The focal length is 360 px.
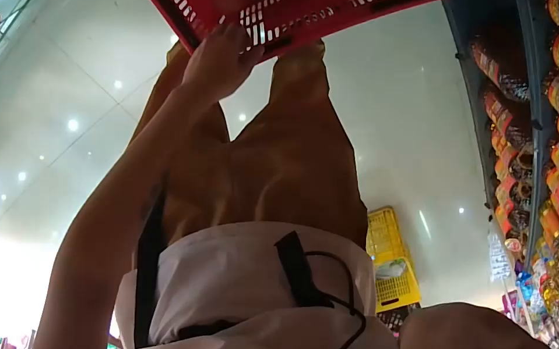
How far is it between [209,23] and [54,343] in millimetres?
562

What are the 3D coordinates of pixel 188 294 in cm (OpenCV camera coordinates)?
(-10.5, 13.7, 38.9)

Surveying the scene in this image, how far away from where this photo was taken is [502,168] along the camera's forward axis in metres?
1.267

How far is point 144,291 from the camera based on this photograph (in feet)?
1.407

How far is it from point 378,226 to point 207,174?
146.0 cm

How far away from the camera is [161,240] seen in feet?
1.536

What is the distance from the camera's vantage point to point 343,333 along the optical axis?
1.009ft

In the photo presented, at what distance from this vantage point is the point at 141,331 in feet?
1.317

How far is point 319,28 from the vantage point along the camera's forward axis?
0.593 metres

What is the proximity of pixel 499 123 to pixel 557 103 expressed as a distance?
464mm

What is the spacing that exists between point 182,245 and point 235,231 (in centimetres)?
7.2

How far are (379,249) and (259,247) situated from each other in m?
1.488

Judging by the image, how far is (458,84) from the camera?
4.386ft

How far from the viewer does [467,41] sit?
0.984 meters

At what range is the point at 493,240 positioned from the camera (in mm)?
2193

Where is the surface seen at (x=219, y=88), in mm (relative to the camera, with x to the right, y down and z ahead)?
(-74, -110, 440)

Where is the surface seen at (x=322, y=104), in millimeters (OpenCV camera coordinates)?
(88, -144, 722)
